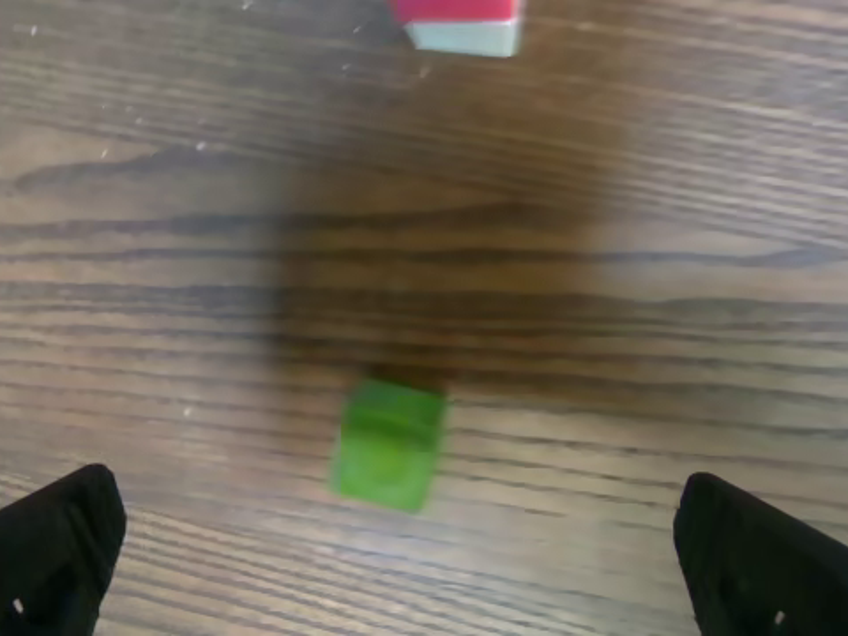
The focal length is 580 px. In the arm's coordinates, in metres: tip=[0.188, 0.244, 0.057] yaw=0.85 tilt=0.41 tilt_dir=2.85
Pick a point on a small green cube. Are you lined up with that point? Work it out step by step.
Small green cube: at (389, 440)
Spot straight below the gripper: (437, 409)
Gap right in the picture ≈ -0.011 m
Gap up in the picture ≈ -0.006 m
Picture right, in the arm's axes = (cos(yaw), sin(yaw)) = (cos(0.85), sin(0.85)) = (0.660, 0.751)
Picture up, in the arm's axes = (-sin(yaw), cos(yaw)) = (-0.751, 0.660)
Move = gap right · picture right + gap up · picture up = -0.011 · (0.660, 0.751) + (-0.006) · (-0.751, 0.660) = (-0.003, -0.012) m
Target = tip + move = (0.188, 0.244) + (-0.003, -0.012) = (0.185, 0.232) m
Length of the move = √((-0.003)² + (-0.012)²) = 0.012 m
Lined up (within 0.02 m)? 0.012 < 0.02, so yes
